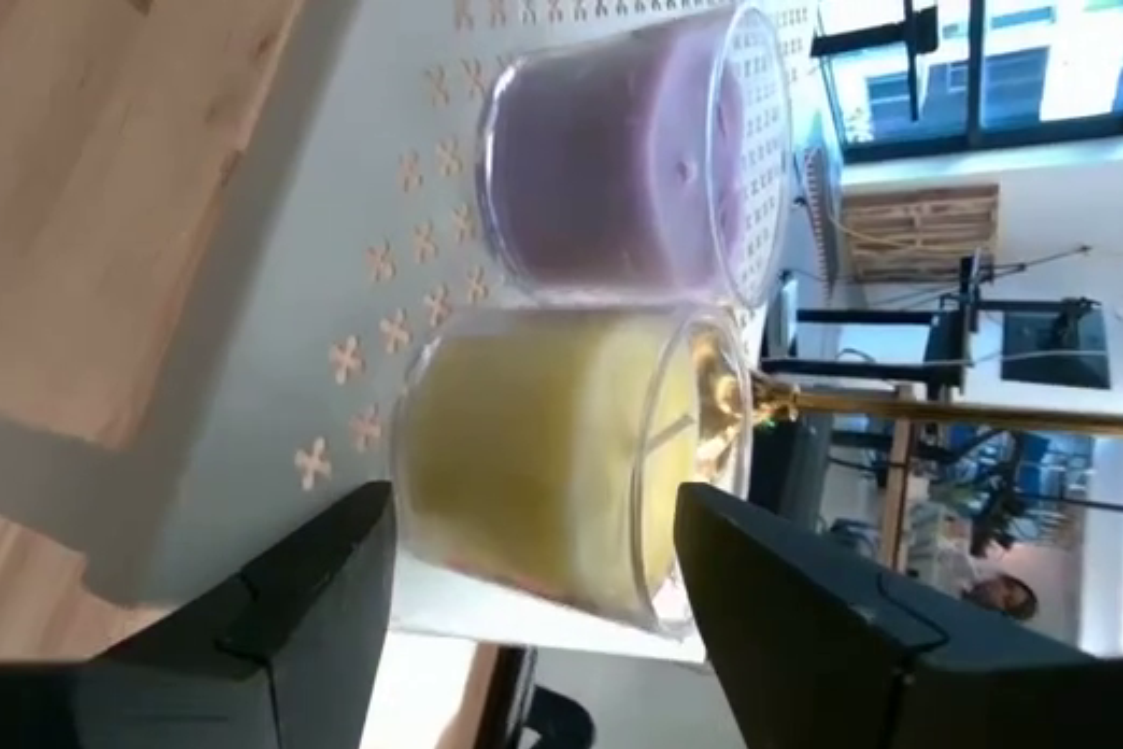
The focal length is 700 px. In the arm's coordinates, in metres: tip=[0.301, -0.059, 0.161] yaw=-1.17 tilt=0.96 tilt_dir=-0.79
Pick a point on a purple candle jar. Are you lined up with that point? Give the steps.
Purple candle jar: at (633, 162)
Spot straight below the gripper: (61, 430)
Gap right in the image ≈ 0.016 m
Gap up in the image ≈ 0.055 m
Image right, in the arm's axes = (cos(yaw), sin(yaw)) = (cos(-1.17), sin(-1.17)) = (0.390, -0.921)
Image up, in the arm's axes = (-sin(yaw), cos(yaw)) = (0.921, 0.390)
Move = gap right × image right + gap up × image up = 0.016 × (0.390, -0.921) + 0.055 × (0.921, 0.390) = (0.057, 0.007) m
Target = tip + move = (0.301, -0.059) + (0.057, 0.007) = (0.358, -0.052) m
Length of the move = √(0.057² + 0.007²) = 0.057 m
Lined up (within 0.02 m)? 0.057 ≥ 0.02, so no
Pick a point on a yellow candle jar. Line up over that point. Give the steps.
Yellow candle jar: at (577, 407)
Spot straight below the gripper: (61, 430)
Gap right in the image ≈ -0.009 m, ignoring height (the point only appears right of the landing spot because of the viewpoint)
Gap up in the image ≈ 0.017 m
Image right, in the arm's axes = (cos(yaw), sin(yaw)) = (cos(-1.17), sin(-1.17)) = (0.390, -0.921)
Image up, in the arm's axes = (-sin(yaw), cos(yaw)) = (0.921, 0.390)
Move = gap right × image right + gap up × image up = -0.009 × (0.390, -0.921) + 0.017 × (0.921, 0.390) = (0.012, 0.015) m
Target = tip + move = (0.301, -0.059) + (0.012, 0.015) = (0.313, -0.044) m
Length of the move = √(0.012² + 0.015²) = 0.019 m
Lined up before moving (within 0.02 m)? 0.019 < 0.02, so yes
